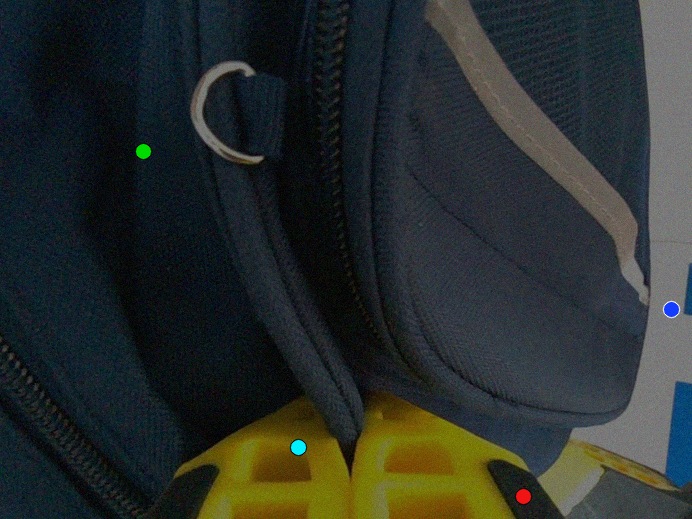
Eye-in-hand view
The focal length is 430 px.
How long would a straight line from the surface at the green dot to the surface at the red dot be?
8.1 centimeters
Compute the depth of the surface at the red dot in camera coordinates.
5.5 centimeters
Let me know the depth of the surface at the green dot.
7.6 centimeters
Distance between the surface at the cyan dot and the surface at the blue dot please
84.5 centimeters
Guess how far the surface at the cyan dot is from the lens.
7.0 centimeters
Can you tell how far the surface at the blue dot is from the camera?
70.6 centimeters
